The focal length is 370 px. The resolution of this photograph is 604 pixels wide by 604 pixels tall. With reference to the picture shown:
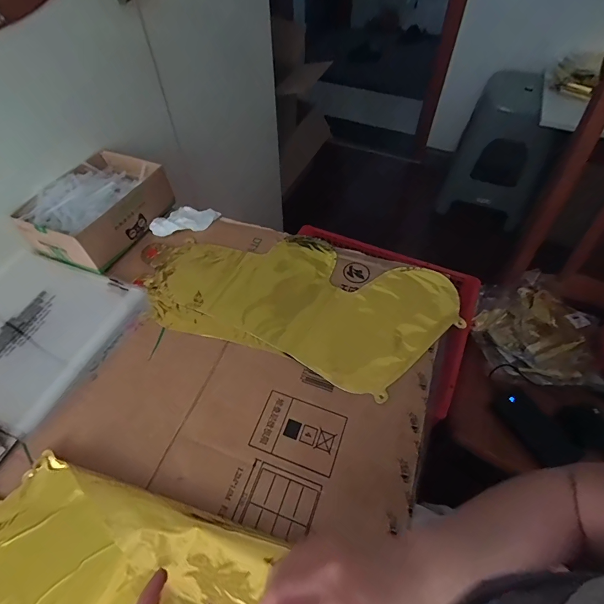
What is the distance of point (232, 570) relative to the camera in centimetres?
31.0

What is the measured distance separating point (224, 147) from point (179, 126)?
0.169 meters

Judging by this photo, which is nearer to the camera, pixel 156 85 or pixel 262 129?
pixel 156 85

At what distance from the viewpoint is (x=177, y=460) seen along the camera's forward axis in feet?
1.227

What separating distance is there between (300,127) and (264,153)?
0.654 meters

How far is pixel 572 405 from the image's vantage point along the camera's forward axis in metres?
0.753

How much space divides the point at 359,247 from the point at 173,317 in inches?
22.95

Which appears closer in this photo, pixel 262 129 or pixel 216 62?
pixel 216 62

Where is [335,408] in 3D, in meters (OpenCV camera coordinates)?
(0.038, 0.119, 0.411)

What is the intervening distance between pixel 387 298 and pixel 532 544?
0.960 feet

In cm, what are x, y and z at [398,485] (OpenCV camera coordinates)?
(9.7, 18.4, 36.7)

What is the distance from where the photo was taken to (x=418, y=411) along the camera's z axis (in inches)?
16.25

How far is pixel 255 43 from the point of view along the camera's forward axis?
1.078 meters

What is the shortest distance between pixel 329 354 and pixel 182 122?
1.226 m

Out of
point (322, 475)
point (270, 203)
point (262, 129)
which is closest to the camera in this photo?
point (322, 475)

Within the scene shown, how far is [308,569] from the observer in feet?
0.809

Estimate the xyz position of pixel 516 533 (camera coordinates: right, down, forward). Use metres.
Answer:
(0.189, 0.204, 0.322)

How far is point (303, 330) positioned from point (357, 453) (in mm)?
157

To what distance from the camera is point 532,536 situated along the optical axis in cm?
31.5

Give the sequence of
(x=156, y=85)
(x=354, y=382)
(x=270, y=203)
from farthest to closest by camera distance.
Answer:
1. (x=270, y=203)
2. (x=156, y=85)
3. (x=354, y=382)

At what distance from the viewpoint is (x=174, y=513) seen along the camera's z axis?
33.1 cm

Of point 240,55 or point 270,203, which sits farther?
point 270,203

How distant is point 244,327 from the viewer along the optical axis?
0.464 metres
